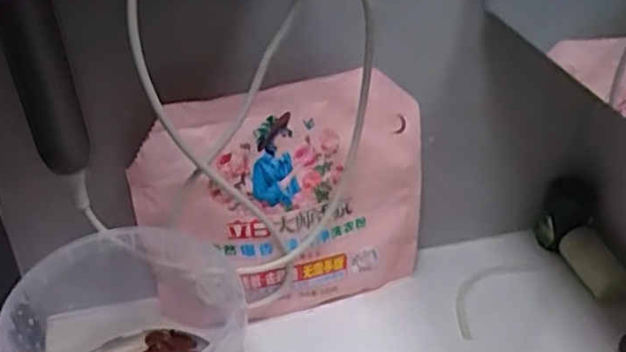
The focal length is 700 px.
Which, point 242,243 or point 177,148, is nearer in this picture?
point 177,148

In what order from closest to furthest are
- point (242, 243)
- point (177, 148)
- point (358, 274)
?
point (177, 148)
point (242, 243)
point (358, 274)

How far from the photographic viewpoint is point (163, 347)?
0.572m

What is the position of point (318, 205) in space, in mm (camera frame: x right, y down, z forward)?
(4, 25, 590)

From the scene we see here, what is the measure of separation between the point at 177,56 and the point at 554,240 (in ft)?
1.408

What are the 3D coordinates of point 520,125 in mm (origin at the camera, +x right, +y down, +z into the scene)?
(195, -47, 666)

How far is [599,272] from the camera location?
653 millimetres

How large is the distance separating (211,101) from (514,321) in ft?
1.113

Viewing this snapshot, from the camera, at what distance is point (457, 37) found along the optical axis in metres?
0.583

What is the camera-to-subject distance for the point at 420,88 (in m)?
0.603

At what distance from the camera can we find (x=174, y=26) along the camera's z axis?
1.536 feet

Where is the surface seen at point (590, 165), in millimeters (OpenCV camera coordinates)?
(271, -10, 696)

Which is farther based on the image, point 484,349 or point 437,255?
point 437,255

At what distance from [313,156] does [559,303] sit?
0.923 feet

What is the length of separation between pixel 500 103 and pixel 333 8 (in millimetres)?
220

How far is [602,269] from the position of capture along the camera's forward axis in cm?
65.2

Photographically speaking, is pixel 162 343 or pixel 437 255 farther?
pixel 437 255

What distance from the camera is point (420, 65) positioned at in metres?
0.588

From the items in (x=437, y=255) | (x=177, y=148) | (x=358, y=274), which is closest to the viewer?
(x=177, y=148)

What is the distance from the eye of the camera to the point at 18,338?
476 mm

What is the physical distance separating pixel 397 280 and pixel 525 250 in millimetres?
146

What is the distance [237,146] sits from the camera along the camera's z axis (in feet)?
1.772

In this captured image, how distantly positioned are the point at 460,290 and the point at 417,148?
15.2 cm
